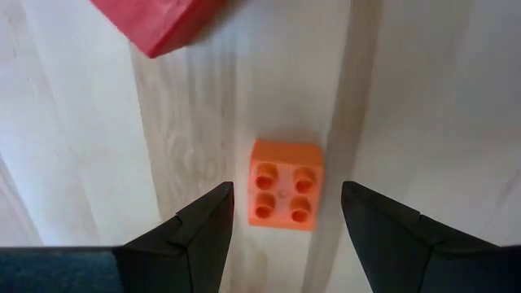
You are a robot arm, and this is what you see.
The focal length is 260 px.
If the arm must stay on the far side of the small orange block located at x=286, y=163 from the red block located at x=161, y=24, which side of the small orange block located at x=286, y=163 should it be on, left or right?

right

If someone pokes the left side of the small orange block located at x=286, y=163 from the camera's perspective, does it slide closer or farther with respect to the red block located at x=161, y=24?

farther

